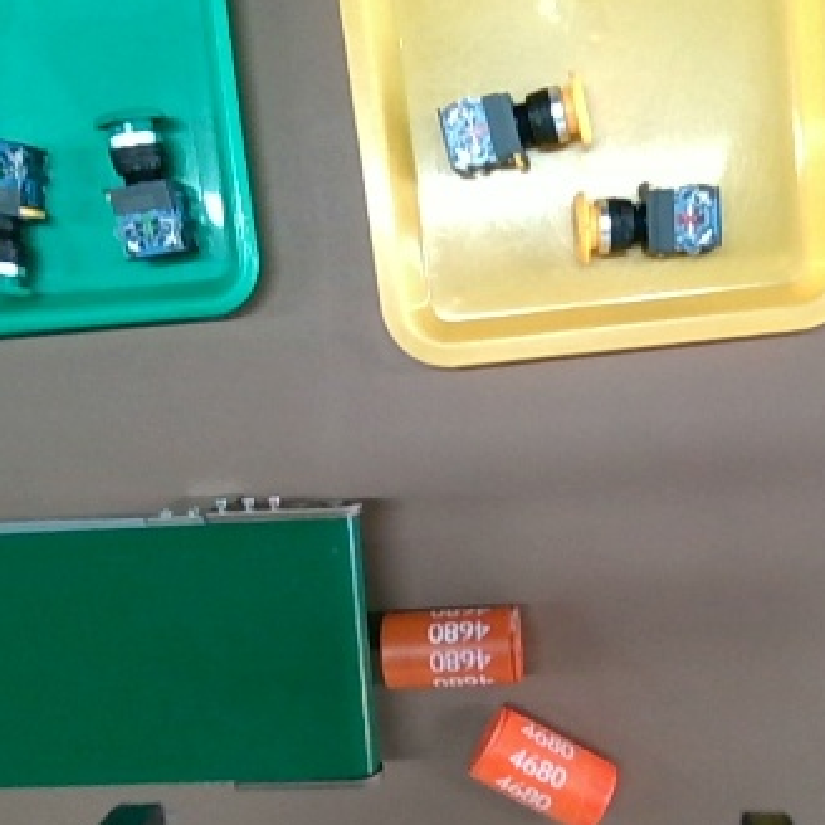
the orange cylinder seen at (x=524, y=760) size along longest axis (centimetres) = 8.3
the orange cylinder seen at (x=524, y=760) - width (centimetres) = 4.5
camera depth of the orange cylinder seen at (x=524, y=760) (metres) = 0.571
